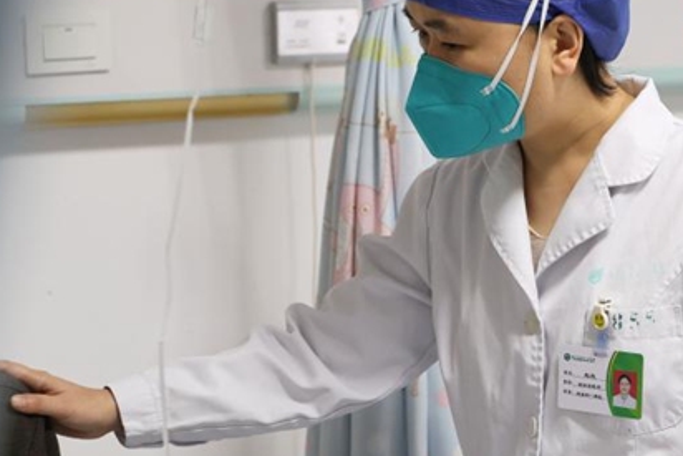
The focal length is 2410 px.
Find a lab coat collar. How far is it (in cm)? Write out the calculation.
Pixel: (587, 193)
Edge pixels: (496, 249), (668, 111)
Span in the image = √((668 - 496)² + (249 - 111)²) = 221 px
Actual span ≈ 20.9 cm
Distance = focal length × actual span / span in the image = 2410 × 20.9 / 221 = 227.9 cm
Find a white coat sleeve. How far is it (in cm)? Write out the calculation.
Pixel: (307, 352)
Edge pixels: (128, 445), (426, 282)
Span in the image = √((426 - 128)² + (445 - 282)²) = 340 px
Actual span ≈ 34.8 cm
Distance = focal length × actual span / span in the image = 2410 × 34.8 / 340 = 246.7 cm
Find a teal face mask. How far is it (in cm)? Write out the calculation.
Pixel: (461, 110)
Edge pixels: (410, 90), (523, 133)
Span in the image = √((523 - 410)² + (133 - 90)²) = 121 px
Actual span ≈ 11.4 cm
Distance = focal length × actual span / span in the image = 2410 × 11.4 / 121 = 227.1 cm
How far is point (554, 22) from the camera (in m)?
2.264
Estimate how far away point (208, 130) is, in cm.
294.7
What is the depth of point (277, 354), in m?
2.461
